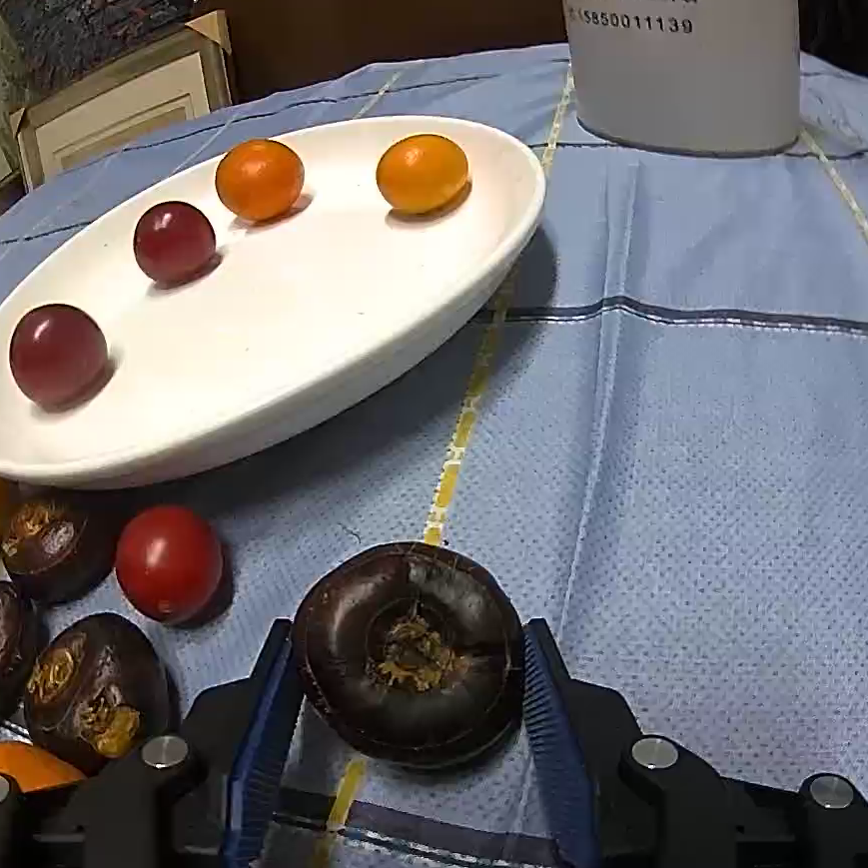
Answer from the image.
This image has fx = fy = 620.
Can I get the width of the dark chestnut at [406, 640], in centimetres? Number only.
=> 4.0
Between the white plate and the dark chestnut at [406, 640], what's closest to the camera?
=> dark chestnut
Tell which is farther away: the red fruit at [167, 559] or the white thermos jug.
=> white thermos jug
